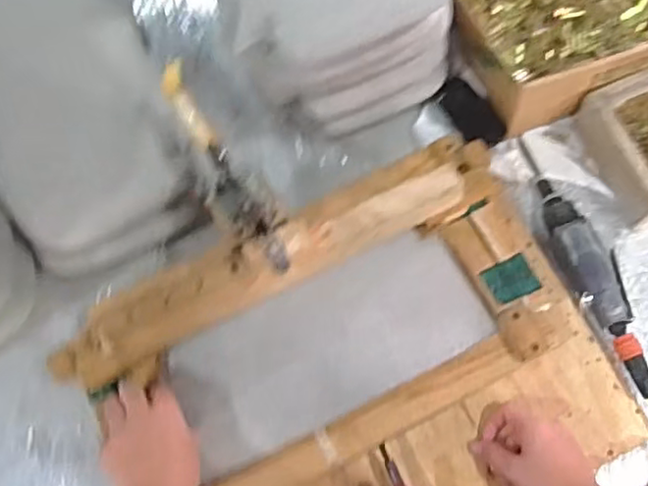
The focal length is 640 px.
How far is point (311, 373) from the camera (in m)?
0.68
